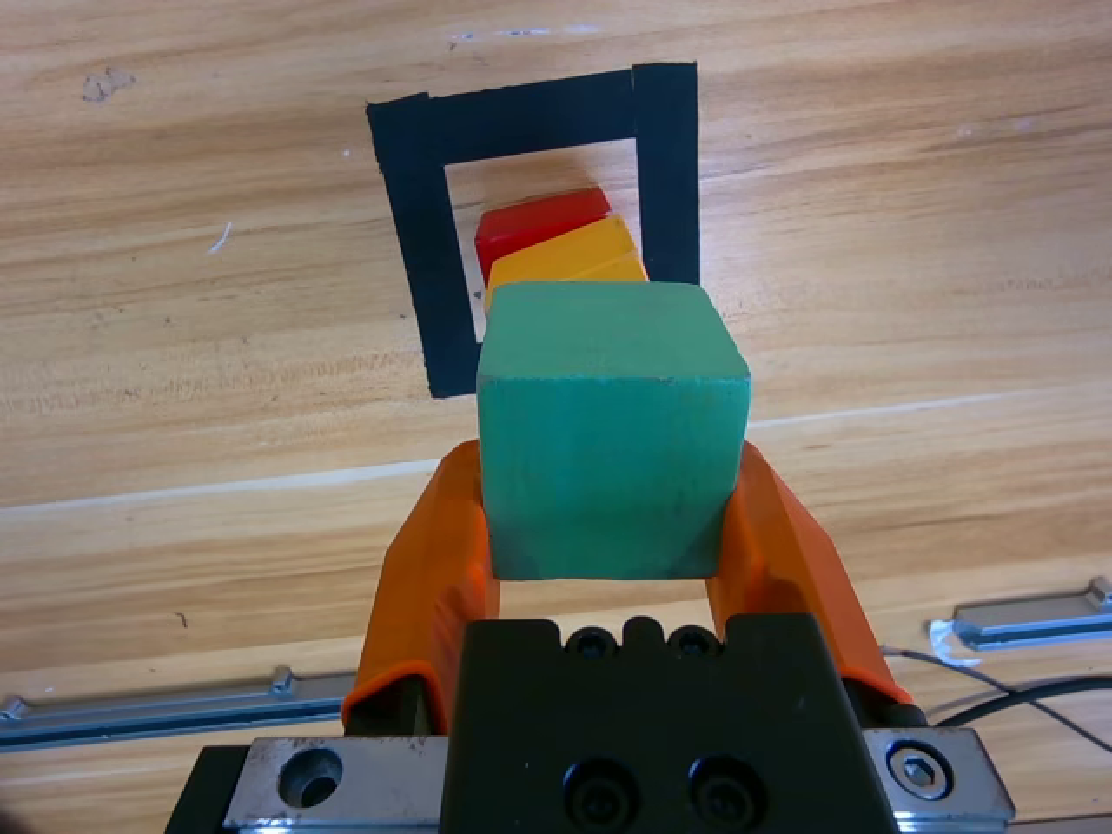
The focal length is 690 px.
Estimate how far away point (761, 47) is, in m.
0.205
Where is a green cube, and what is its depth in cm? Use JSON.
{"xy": [614, 430], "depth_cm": 10.1}
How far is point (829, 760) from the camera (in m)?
0.064
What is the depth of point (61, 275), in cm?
23.3
